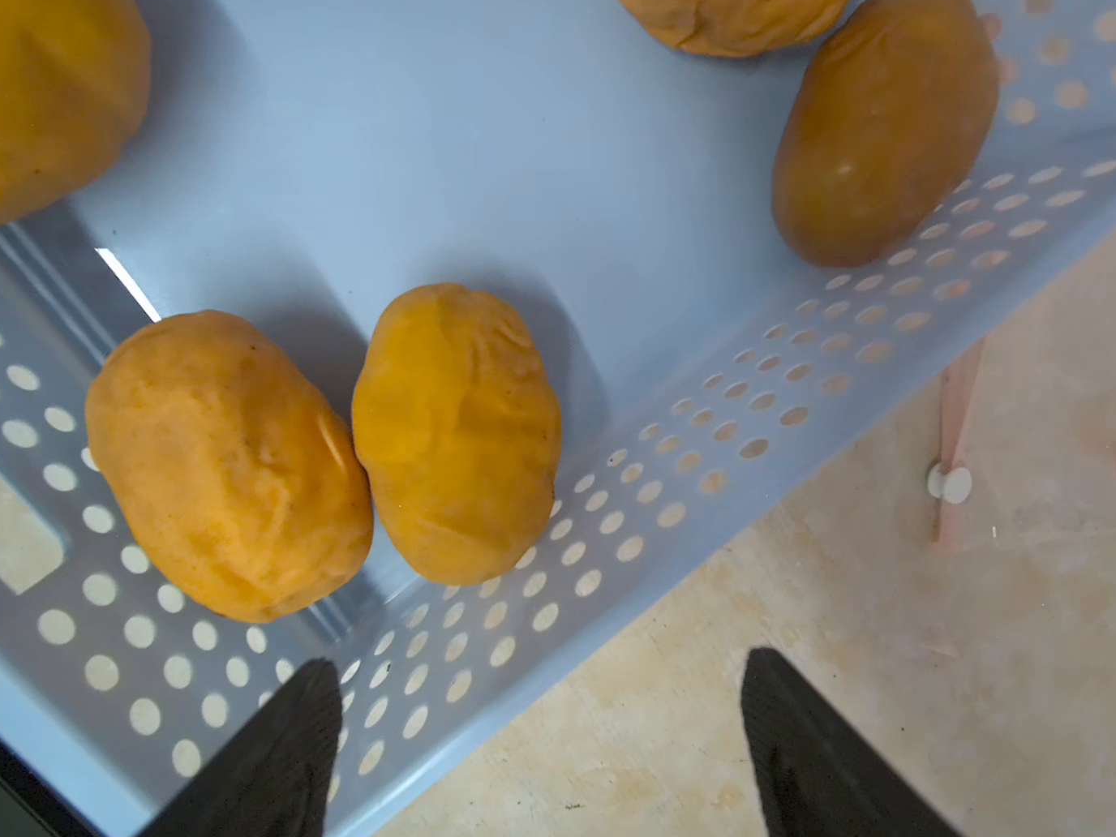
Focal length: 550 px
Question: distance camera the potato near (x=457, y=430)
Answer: About 15.3 centimeters.

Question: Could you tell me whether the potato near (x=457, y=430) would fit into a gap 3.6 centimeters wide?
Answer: No.

